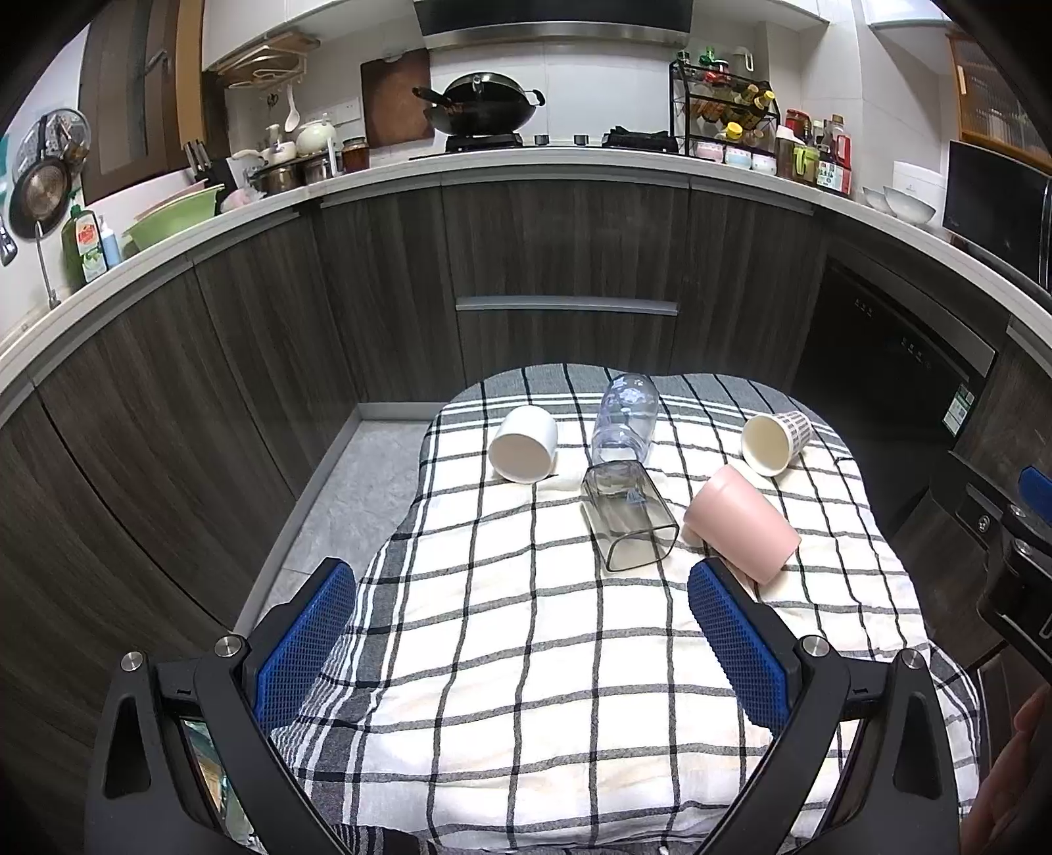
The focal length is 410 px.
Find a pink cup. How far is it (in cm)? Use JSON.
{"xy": [732, 515], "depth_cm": 32.3}
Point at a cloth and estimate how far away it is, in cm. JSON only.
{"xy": [505, 692], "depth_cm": 27.1}
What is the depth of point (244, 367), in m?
0.724
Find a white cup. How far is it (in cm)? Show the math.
Position in the image: (524, 443)
Edges: (516, 482), (529, 405)
Size in pixels = sqrt((529 - 516)^2 + (482 - 405)^2) = 78 px
True size ≈ 8.4 cm
Depth = focal length * true size / size in pixels = 410 * 8.4 / 78 = 44.2 cm
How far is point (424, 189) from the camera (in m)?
0.820
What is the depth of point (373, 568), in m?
0.363
